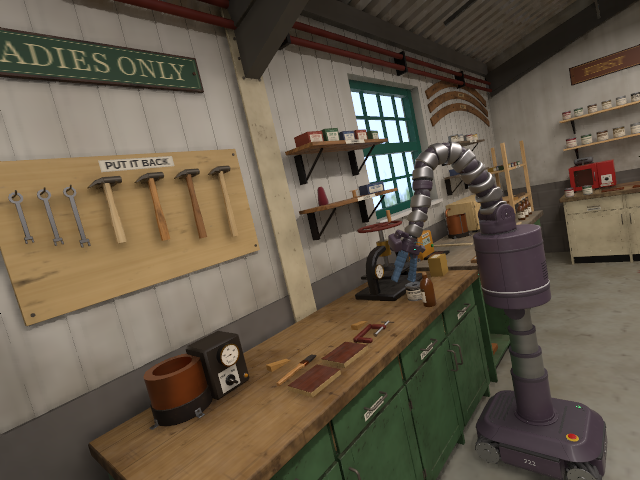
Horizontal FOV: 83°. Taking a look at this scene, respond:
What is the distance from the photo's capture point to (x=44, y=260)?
1.225m

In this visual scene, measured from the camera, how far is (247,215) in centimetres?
186.9

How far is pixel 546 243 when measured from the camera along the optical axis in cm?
521.0

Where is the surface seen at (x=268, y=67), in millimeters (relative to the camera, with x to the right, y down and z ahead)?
(-301, -1007, 2094)

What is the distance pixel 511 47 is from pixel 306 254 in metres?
4.749

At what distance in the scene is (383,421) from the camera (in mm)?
1407

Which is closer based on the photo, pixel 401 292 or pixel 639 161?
pixel 401 292

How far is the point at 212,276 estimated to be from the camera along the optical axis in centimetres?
171.3

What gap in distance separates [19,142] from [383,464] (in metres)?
1.753

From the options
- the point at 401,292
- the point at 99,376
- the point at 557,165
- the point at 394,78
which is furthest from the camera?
the point at 557,165

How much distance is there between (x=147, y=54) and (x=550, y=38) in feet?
16.800

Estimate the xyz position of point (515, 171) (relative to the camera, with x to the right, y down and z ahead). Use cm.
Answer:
(287.1, -100.6, 527.0)

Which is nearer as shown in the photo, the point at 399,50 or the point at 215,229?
the point at 215,229

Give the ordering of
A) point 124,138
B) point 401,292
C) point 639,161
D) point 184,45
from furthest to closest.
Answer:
point 639,161 > point 401,292 > point 184,45 > point 124,138

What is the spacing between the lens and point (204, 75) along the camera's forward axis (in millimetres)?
1773

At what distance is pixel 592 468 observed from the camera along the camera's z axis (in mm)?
1547

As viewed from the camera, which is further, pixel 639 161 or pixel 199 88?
pixel 639 161

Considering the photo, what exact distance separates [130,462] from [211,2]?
76.79 inches

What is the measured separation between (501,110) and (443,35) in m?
1.915

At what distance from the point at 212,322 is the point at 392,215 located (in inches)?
72.24

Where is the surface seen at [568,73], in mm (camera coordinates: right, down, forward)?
(3202, -2145, 4624)

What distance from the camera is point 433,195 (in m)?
3.716

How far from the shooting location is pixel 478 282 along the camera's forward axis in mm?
2388
